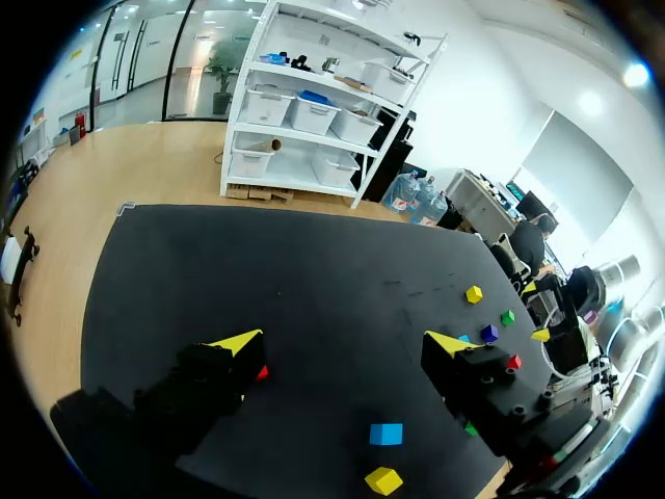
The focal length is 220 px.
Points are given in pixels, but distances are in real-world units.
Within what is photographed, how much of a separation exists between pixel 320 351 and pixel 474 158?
3242 millimetres

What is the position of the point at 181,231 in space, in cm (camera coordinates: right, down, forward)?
(-26.8, -3.8, 29.1)

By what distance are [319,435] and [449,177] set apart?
3.174 meters

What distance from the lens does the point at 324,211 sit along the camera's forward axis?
1733 millimetres

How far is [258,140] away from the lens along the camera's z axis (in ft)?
4.218

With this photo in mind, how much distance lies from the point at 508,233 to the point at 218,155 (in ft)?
11.760

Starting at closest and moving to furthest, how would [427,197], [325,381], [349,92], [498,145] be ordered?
[325,381] → [349,92] → [427,197] → [498,145]

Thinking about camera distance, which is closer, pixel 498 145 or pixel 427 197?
pixel 427 197

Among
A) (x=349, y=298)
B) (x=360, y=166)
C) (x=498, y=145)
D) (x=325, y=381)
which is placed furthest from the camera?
(x=498, y=145)

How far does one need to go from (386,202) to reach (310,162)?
0.864 metres

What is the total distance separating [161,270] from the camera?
0.773 feet

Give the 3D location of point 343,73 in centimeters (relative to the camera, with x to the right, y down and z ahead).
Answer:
(0.7, -143.0, 129.4)

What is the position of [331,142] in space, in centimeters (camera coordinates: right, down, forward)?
(-7.2, -75.9, 135.8)

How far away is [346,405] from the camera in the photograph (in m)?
0.230

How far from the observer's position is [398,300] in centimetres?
38.9

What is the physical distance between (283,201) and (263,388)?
5.145ft

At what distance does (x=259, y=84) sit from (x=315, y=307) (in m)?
1.533

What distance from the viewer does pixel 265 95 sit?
0.955 m

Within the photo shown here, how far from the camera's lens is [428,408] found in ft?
0.852

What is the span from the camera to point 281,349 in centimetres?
25.1

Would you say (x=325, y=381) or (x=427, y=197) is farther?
(x=427, y=197)

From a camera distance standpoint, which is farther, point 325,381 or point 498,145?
point 498,145

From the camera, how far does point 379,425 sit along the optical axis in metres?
0.206
